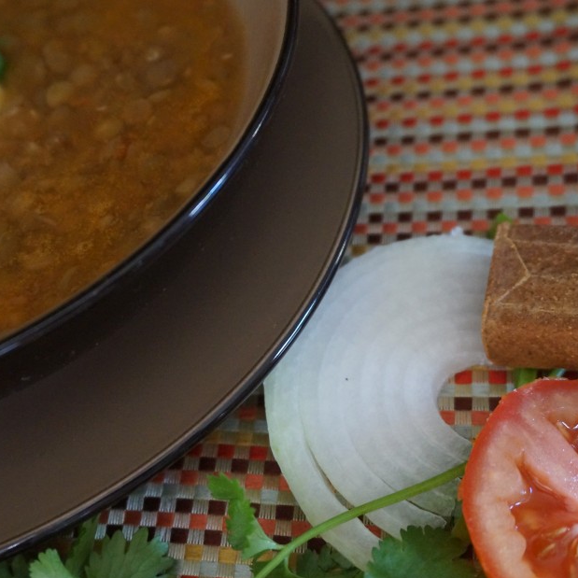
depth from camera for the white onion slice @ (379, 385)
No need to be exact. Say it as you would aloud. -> Twenty-six centimetres
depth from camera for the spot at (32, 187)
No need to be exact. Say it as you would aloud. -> Twenty-six centimetres
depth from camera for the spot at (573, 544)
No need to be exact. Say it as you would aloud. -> Twenty-two centimetres
